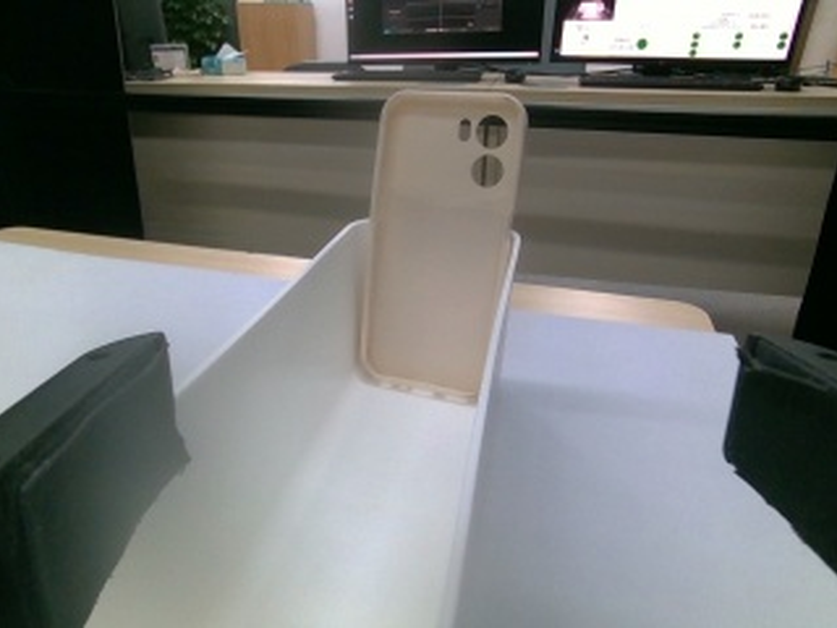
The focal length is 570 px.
Q1. Tell me the distance from the viewpoint to the bin. Give it in centimeters. Number only.
A1. 25.8

Q2. Let me know the length of the case. Give it in centimeters. Number only.
A2. 16.9

Q3. Estimate the real-world distance between the bin @ (289, 433) and the case @ (438, 247). Give it in centimeters. Number only.
A3. 13.6

Q4. Where along the depth axis is the case, counting from the camera (centimeters)? Number only.
A4. 32.7

